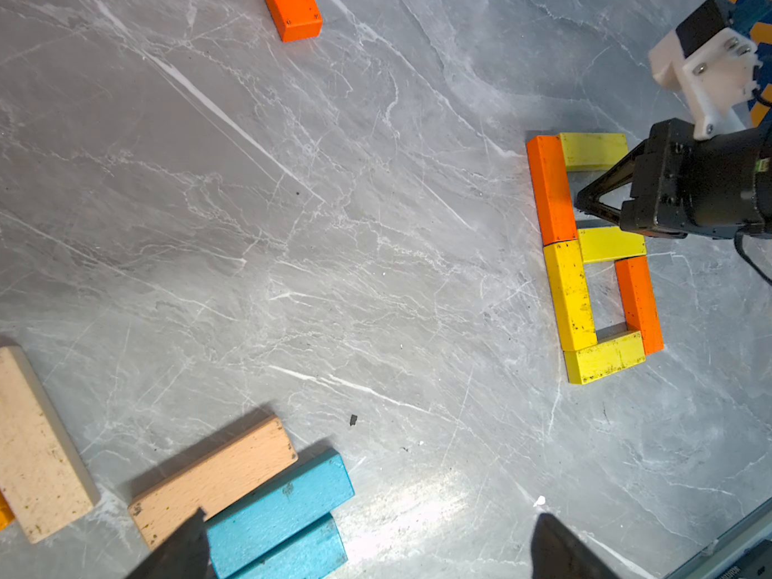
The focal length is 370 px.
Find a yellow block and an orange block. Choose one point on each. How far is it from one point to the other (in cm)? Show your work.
Yellow block: pixel (569, 286), depth ≈ 33.0 cm
Orange block: pixel (542, 147), depth ≈ 33.0 cm
Gap across the image ≈ 11.8 cm
Depth gap = 33.0 - 33.0 = 0.0 cm
Distance = sqrt(gap across the image^2 + depth gap^2) = sqrt(11.8^2 + 0.0^2) = 11.8 cm
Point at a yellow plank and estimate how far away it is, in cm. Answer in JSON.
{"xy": [609, 244], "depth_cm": 35.4}
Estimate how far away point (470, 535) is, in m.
0.292
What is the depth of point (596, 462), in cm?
34.8
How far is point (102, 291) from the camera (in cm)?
21.4
